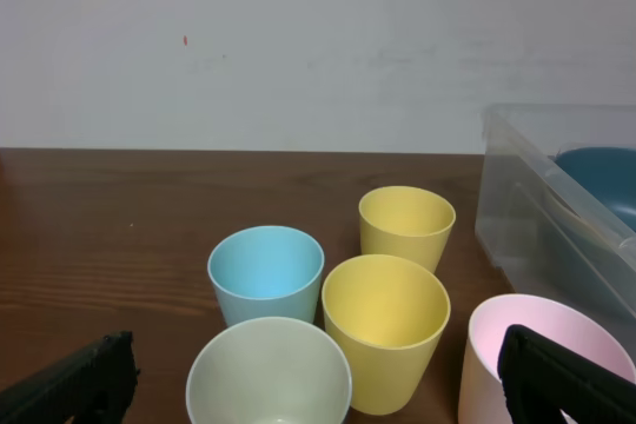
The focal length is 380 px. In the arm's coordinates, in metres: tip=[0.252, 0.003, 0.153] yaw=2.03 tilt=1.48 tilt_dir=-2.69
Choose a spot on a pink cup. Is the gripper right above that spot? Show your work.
Pink cup: at (541, 313)
Where the gripper would land: below the picture
Error right in the picture ≈ 0.140 m
Error up in the picture ≈ 0.097 m
Picture right, in the arm's axes = (cos(yaw), sin(yaw)) = (cos(2.03), sin(2.03)) = (-0.443, 0.896)
Picture up, in the arm's axes = (-sin(yaw), cos(yaw)) = (-0.896, -0.443)
Move = error right × picture right + error up × picture up = 0.140 × (-0.443, 0.896) + 0.097 × (-0.896, -0.443) = (-0.149, 0.082) m
New position = tip + move = (0.252, 0.003) + (-0.149, 0.082) = (0.103, 0.085) m
Distance to move = √((-0.149)² + 0.082²) = 0.170 m
Lined up (within 0.02 m)? 0.170 ≥ 0.02, so no
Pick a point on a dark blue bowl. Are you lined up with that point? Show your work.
Dark blue bowl: at (633, 178)
Where the gripper would land: below the picture
Error right in the picture ≈ 0.319 m
Error up in the picture ≈ 0.272 m
Picture right, in the arm's axes = (cos(yaw), sin(yaw)) = (cos(2.03), sin(2.03)) = (-0.443, 0.896)
Picture up, in the arm's axes = (-sin(yaw), cos(yaw)) = (-0.896, -0.443)
Move = error right × picture right + error up × picture up = 0.319 × (-0.443, 0.896) + 0.272 × (-0.896, -0.443) = (-0.385, 0.165) m
New position = tip + move = (0.252, 0.003) + (-0.385, 0.165) = (-0.133, 0.168) m
Distance to move = √((-0.385)² + 0.165²) = 0.419 m
Lined up (within 0.02 m)? 0.419 ≥ 0.02, so no
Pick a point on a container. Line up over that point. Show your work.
Container: at (572, 258)
Where the gripper would land: below the picture
Error right in the picture ≈ 0.172 m
Error up in the picture ≈ 0.130 m
Picture right, in the arm's axes = (cos(yaw), sin(yaw)) = (cos(2.03), sin(2.03)) = (-0.443, 0.896)
Picture up, in the arm's axes = (-sin(yaw), cos(yaw)) = (-0.896, -0.443)
Move = error right × picture right + error up × picture up = 0.172 × (-0.443, 0.896) + 0.130 × (-0.896, -0.443) = (-0.193, 0.097) m
New position = tip + move = (0.252, 0.003) + (-0.193, 0.097) = (0.059, 0.100) m
Distance to move = √((-0.193)² + 0.097²) = 0.216 m
Lined up before the move (within 0.02 m)? 0.216 ≥ 0.02, so no
